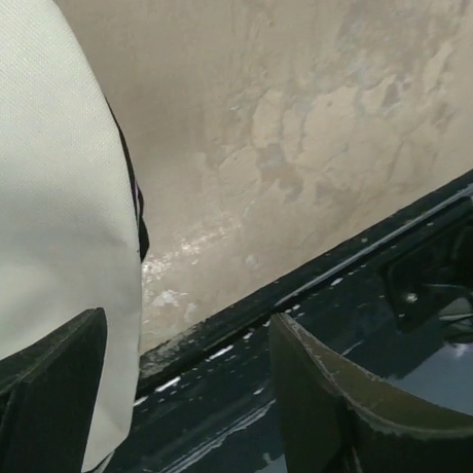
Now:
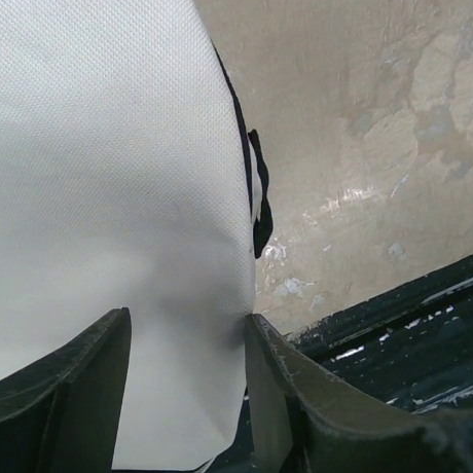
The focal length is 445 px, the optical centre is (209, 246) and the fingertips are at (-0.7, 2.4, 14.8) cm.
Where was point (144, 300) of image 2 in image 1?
[45, 307]
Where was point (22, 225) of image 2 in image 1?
out of view
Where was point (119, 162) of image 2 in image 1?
[23, 184]
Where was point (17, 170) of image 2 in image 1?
out of view
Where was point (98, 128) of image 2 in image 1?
[4, 154]
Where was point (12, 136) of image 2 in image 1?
out of view
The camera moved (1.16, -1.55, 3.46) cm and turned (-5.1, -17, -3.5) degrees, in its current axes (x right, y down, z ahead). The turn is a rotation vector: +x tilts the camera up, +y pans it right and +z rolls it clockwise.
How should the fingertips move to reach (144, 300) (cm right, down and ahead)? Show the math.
Same point in image 1: (45, 307)
Lens distortion: small
Corrected for the turn = (45, 307) rotated by (5.1, 17, 3.5) degrees = (183, 259)
Parallax in y = 259 − 300 = -41 px
Pixels from centre = 259 − 246 = 13 px
Depth = (focal length × move down − pixels from centre × move ahead) / parallax = (445 × (-1.55) − 13 × 3.46) / (-41) = (-689.75 − 44.98) / (-41) = -734.73 / (-41) = 17.9 cm
Right of the camera = (x − centre x) × depth / focal length = (144 − 209) × 17.9 / 445 = -2.6 cm
Down from the camera = (y − centre y) × depth / focal length = (300 − 246) × 17.9 / 445 = 2.2 cm
Offset = (right, down, depth) − fingertips = (-2.6, 2.2, 17.9) − (-0.7, 2.4, 14.8) = (-1.9, -0.2, 3.1) cm
If I closed now, would that point be between the fingertips? no
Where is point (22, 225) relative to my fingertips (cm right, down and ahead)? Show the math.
Same point in image 1: out of view, so can't triangulate
Estimated depth ≈ 17.4 cm
Right of the camera = (x − centre x) × depth / focal length = (22 − 209) × 17.4 / 445 = -7.3 cm
Down from the camera = (y − centre y) × depth / focal length = (225 − 246) × 17.4 / 445 = -0.8 cm
Offset = (right, down, depth) − fingertips = (-7.3, -0.8, 17.4) − (-0.7, 2.4, 14.8) = (-6.6, -3.2, 2.6) cm
If I closed now, would that point be between the fingertips? no
